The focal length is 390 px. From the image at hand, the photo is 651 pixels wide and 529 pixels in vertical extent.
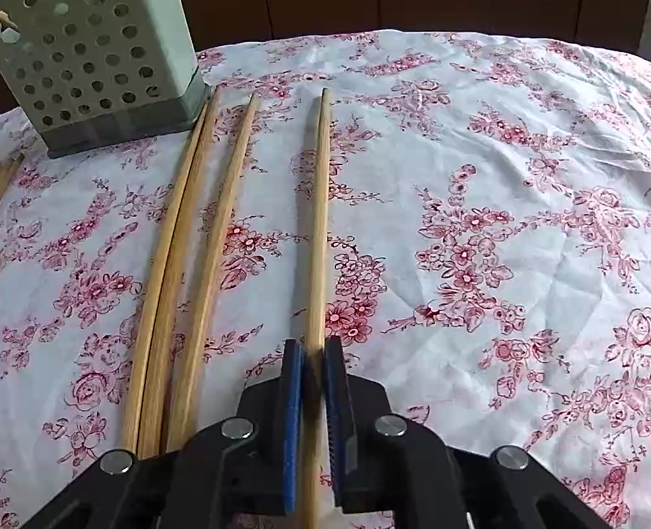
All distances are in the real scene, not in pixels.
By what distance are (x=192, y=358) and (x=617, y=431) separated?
0.510ft

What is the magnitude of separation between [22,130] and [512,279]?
0.41 meters

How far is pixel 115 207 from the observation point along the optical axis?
19.3cm

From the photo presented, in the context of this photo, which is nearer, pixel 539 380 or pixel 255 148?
pixel 539 380

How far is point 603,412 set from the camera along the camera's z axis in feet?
0.35

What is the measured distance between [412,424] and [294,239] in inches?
4.17

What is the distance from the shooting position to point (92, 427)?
0.12 meters

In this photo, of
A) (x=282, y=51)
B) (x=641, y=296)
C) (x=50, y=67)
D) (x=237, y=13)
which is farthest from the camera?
(x=237, y=13)

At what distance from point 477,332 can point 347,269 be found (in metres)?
0.06

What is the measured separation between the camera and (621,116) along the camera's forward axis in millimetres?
214

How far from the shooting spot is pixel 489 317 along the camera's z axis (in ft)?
0.45

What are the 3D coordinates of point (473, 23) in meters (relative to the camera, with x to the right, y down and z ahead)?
(0.545, -0.867, 1.160)

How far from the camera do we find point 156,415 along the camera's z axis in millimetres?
121

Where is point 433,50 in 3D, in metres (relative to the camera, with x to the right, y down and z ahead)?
(0.089, -0.173, 0.278)

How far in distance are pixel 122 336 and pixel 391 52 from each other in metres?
0.27

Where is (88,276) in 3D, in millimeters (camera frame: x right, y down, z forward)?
(-113, 7, 165)

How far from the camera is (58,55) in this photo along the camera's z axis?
6.83 inches

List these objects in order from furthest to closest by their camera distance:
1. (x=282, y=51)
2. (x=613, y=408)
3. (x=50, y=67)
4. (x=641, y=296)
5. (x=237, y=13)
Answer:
(x=237, y=13), (x=282, y=51), (x=50, y=67), (x=641, y=296), (x=613, y=408)

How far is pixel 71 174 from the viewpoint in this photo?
22.0cm

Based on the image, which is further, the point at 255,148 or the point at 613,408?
the point at 255,148

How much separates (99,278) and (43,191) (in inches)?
4.43

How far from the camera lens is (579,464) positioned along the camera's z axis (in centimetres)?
9.8
